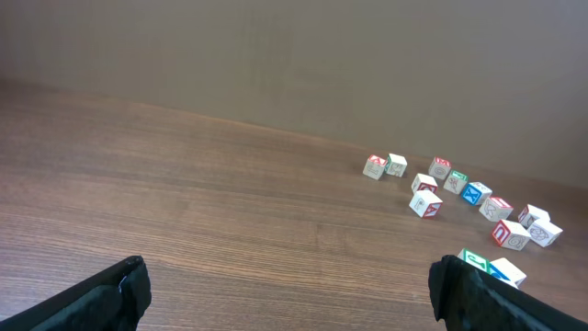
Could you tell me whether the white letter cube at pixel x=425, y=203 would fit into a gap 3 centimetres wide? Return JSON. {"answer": false}
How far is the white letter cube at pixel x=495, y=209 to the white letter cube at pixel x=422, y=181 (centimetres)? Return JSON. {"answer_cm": 12.2}
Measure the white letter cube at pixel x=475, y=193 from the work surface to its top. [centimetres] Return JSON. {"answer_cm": 3.1}
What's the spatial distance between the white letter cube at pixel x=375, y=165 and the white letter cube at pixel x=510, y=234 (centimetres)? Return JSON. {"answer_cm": 21.8}
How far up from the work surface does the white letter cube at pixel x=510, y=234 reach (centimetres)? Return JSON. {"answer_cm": 3.0}
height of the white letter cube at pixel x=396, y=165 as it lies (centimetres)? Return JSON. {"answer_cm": 3.1}
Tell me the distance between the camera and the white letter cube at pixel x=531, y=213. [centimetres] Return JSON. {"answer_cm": 48.2}
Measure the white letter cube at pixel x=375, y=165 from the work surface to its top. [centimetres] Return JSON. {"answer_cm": 3.0}
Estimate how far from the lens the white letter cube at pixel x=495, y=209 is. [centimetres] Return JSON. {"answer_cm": 47.7}
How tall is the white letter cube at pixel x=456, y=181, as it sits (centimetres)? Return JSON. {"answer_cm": 3.1}
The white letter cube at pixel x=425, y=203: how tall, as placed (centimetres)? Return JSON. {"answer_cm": 3.0}
